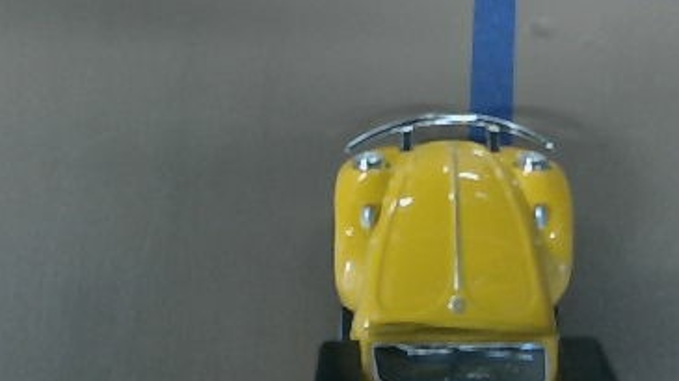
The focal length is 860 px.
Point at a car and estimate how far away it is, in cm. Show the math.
Location: (452, 203)
Edges: (348, 323), (555, 323)
Size in the image = 555 - 348 = 207 px
Real size ~ 3.5 cm
Depth = focal length * real size / size in the image = 860 * 3.5 / 207 = 14.5 cm
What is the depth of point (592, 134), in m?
0.201
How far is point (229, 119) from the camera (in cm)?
19.9
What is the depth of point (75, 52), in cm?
20.1
